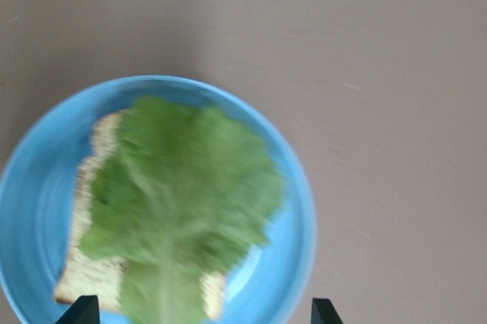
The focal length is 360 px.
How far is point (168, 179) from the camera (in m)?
0.207
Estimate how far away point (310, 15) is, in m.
0.248
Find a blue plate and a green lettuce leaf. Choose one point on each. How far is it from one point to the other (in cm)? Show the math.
Blue plate: pixel (36, 187), depth ≈ 21.9 cm
Green lettuce leaf: pixel (187, 192), depth ≈ 20.9 cm
Offset across the image ≈ 9.4 cm
Depth offset = 21.9 - 20.9 = 1.0 cm
Total distance = √(offset across the image² + depth offset²) = √(9.4² + 1.0²) = 9.5 cm
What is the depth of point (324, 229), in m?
0.261
